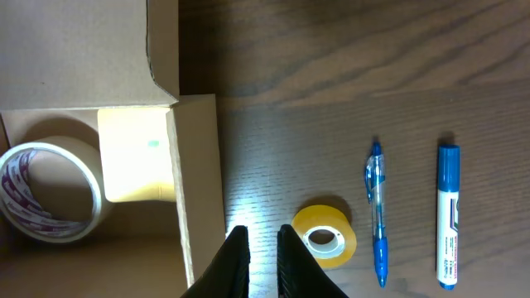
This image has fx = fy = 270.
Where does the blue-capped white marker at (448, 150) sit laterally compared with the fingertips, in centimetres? right: 14.9 cm
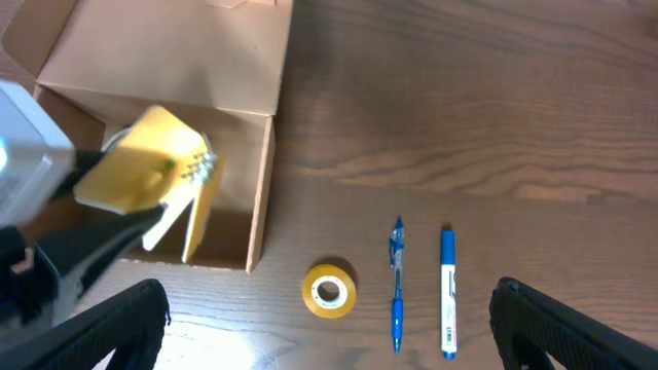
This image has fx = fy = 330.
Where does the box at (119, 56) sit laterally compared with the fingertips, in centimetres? left: 18.0 cm
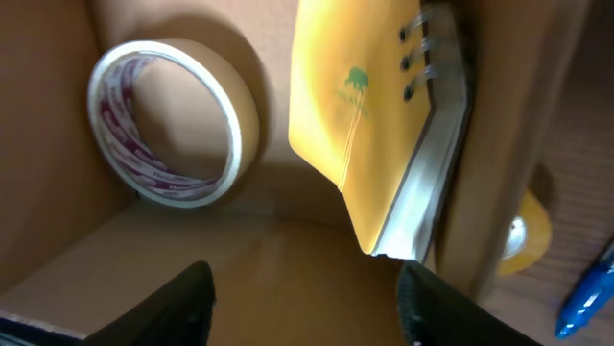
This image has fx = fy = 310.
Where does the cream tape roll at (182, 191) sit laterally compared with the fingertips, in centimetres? left: 7.3 cm
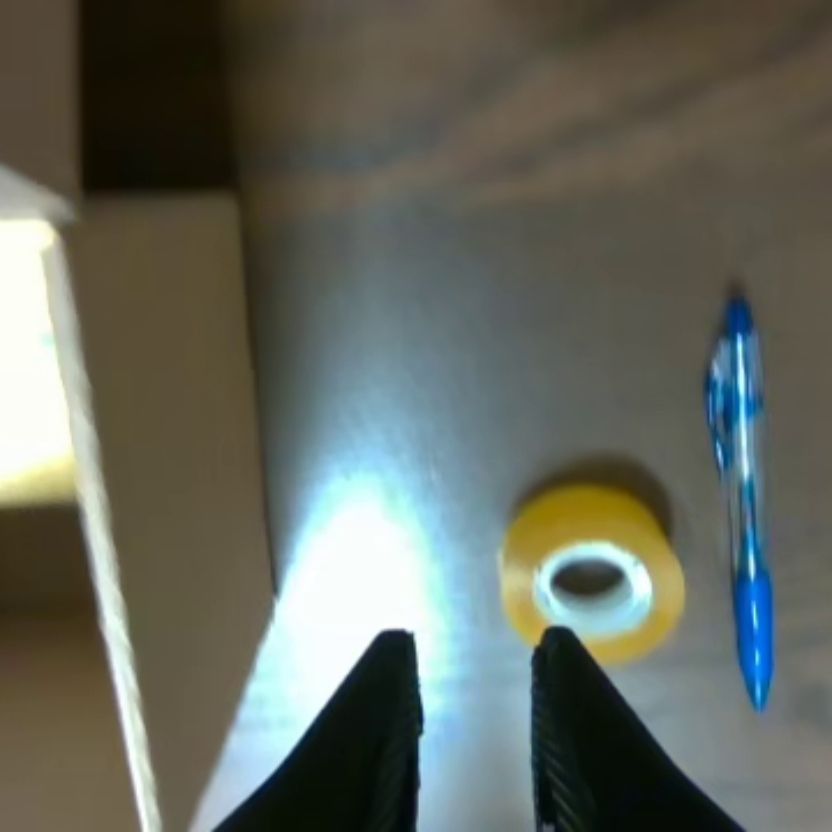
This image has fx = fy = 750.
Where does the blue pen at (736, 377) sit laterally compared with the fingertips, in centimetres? right: 7.6 cm
